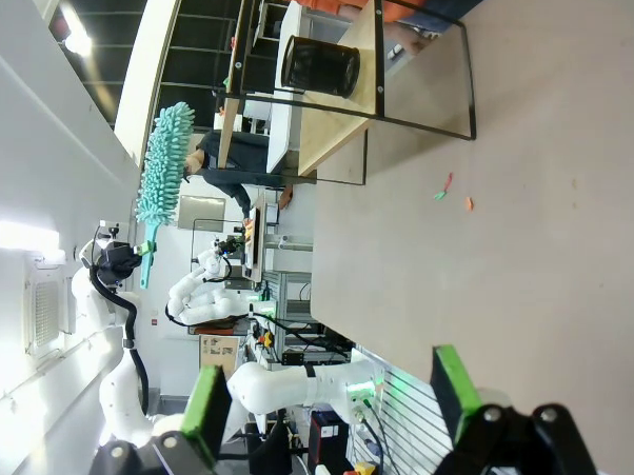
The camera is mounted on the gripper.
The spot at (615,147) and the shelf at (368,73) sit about 13 inches from each other.
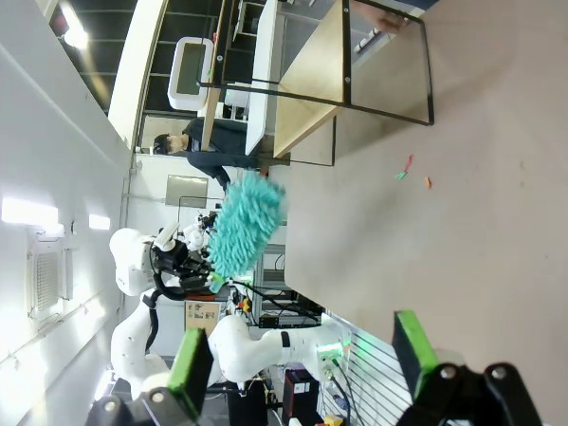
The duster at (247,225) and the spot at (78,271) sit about 145 inches from each other.
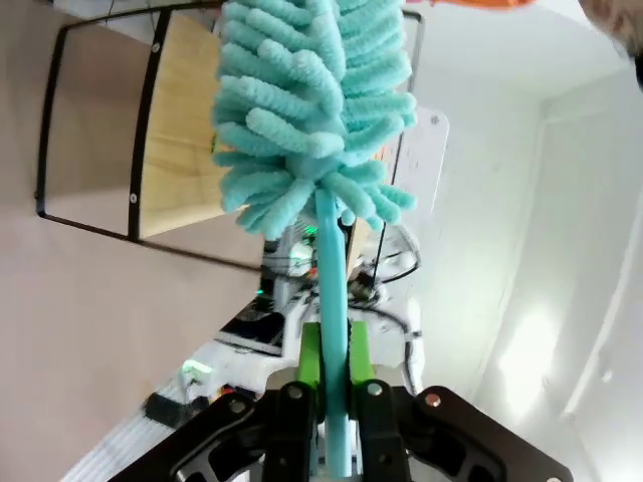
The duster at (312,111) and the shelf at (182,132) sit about 10 inches from each other.
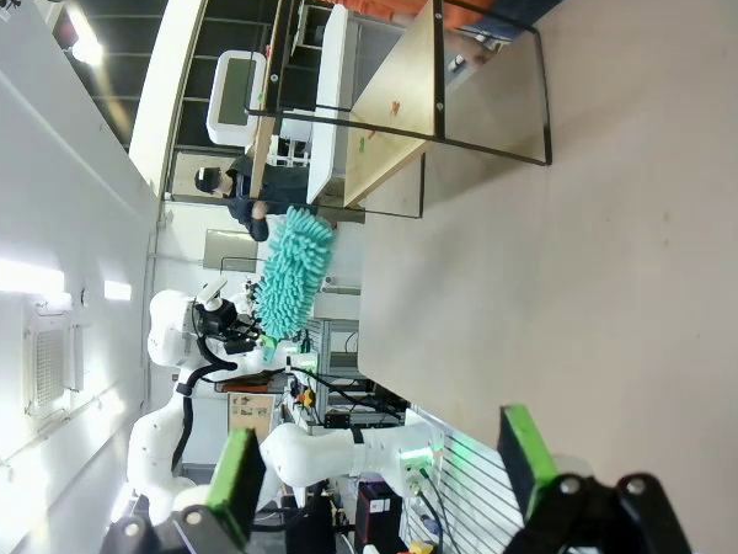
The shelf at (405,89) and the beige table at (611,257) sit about 13 inches from each other.
